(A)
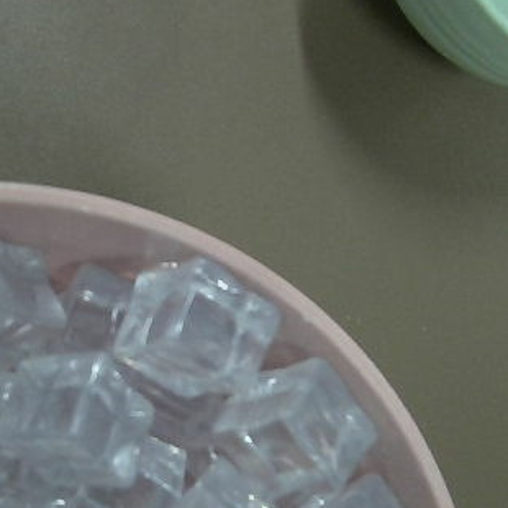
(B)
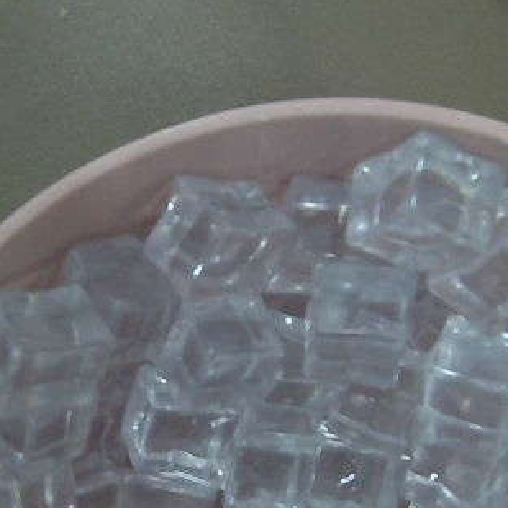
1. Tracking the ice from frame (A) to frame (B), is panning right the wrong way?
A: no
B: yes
A
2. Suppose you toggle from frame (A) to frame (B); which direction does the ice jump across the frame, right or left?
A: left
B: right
B
